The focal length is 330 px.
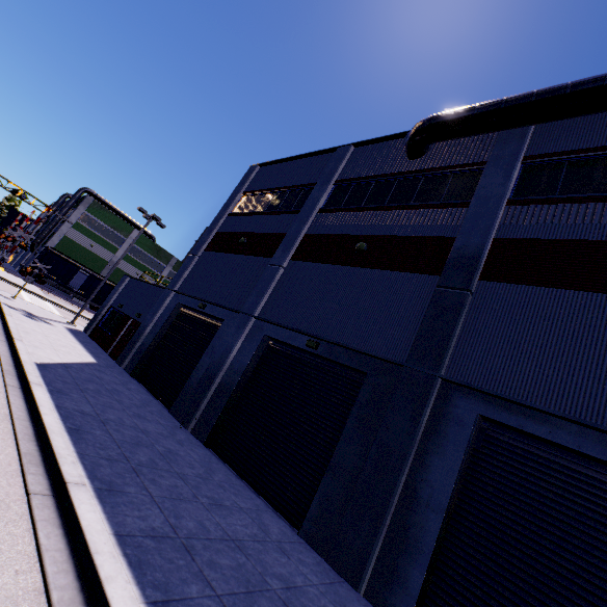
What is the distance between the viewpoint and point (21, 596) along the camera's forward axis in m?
3.76

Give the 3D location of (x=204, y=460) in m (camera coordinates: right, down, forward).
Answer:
(-2.95, 4.69, 10.26)

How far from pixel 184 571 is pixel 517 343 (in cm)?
789

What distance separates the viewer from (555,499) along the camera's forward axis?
6380mm

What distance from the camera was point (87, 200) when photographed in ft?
170

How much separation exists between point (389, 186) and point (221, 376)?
407 inches

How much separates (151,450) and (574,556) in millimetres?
9240

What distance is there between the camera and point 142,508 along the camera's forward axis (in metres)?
6.03

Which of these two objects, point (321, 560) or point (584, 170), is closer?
point (321, 560)

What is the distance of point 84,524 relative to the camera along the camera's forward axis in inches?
191

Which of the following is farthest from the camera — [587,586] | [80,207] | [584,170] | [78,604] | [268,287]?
[80,207]

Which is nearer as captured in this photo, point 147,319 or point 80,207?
point 147,319

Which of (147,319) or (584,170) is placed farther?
(147,319)

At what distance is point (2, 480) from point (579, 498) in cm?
985

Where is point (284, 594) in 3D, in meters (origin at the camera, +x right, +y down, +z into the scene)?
(-0.30, 4.80, 5.71)

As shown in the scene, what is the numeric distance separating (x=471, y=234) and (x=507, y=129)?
409cm

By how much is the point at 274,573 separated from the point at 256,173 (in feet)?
69.2

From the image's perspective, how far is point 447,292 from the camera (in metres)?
9.26

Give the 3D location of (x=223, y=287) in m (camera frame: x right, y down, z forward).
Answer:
(-3.97, -0.86, 16.87)

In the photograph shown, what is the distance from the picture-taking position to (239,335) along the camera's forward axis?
13.8m

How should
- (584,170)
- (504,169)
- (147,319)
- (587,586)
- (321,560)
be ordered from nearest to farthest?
(587,586), (321,560), (584,170), (504,169), (147,319)

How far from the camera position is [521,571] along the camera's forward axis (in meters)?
6.20

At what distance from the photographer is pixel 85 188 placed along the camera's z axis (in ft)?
171
